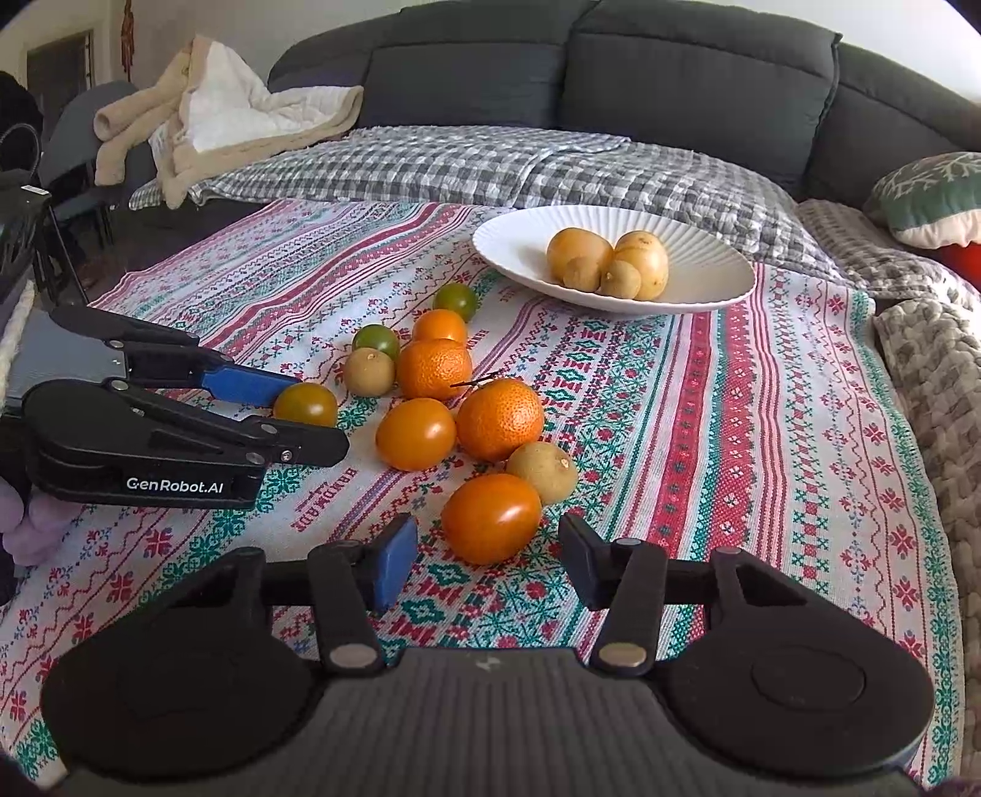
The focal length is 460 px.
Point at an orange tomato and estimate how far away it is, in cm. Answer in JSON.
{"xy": [491, 518], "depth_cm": 15.0}
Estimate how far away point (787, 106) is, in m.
0.58
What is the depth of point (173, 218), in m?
0.88
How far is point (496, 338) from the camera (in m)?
0.29
